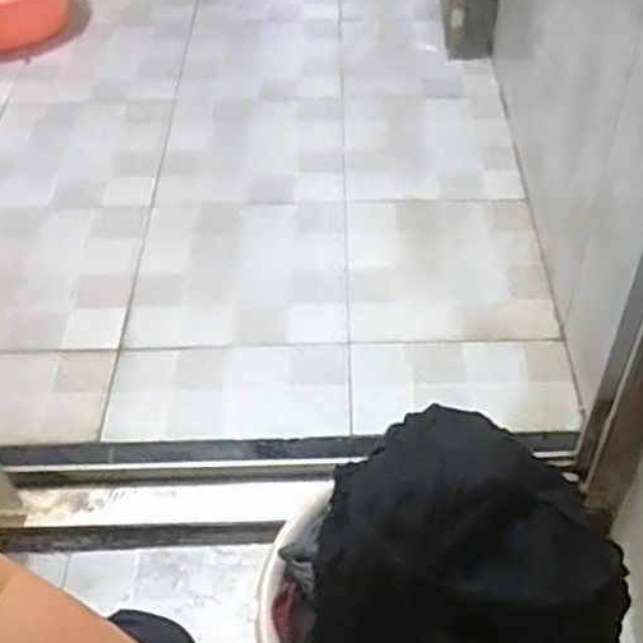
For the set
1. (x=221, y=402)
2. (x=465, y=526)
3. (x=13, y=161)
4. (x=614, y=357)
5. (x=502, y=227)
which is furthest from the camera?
(x=13, y=161)

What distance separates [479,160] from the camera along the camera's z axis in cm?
142.9

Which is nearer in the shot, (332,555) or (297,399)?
(332,555)

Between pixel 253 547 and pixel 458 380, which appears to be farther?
pixel 458 380

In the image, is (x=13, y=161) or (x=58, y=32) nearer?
(x=13, y=161)

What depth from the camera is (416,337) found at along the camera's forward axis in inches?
42.69

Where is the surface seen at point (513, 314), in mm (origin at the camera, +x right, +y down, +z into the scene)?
(264, -9, 1115)

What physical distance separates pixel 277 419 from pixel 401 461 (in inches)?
14.35

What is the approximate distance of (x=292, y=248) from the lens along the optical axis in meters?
1.255

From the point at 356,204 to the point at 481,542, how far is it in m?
0.791

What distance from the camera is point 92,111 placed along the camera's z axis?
60.80 inches

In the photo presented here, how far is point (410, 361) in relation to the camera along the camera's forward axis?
3.478ft

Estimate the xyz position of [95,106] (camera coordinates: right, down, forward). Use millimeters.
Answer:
(-413, -392, 1552)

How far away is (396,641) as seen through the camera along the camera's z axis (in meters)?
0.625

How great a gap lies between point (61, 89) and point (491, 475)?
128.8cm

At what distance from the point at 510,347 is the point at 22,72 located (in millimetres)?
1135

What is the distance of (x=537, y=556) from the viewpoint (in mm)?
595

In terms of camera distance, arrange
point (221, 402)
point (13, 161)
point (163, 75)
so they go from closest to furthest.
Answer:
point (221, 402), point (13, 161), point (163, 75)

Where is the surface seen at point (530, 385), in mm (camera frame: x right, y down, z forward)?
(268, 83, 1035)

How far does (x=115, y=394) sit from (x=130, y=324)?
0.366 ft

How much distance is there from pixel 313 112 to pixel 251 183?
243 millimetres

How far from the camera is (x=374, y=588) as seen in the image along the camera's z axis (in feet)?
2.044

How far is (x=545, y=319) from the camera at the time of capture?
110.4 cm
